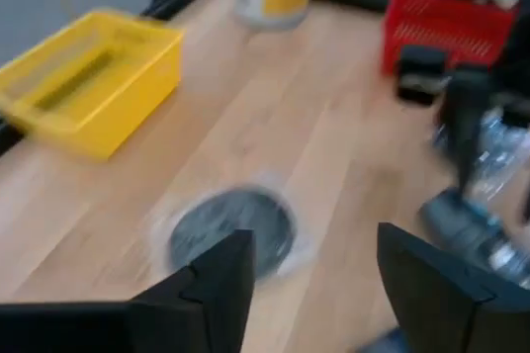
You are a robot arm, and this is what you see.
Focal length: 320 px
### Should the end effector go left or right so it's aligned with the yellow tray at (80,89)?
left

### Checking: how far is the yellow tray at (80,89) from my camera right now?
33.9 centimeters

### How much up-down offset separates the yellow tray at (80,89) from the TCP's approach line in the tool frame?
up 3.0 centimeters

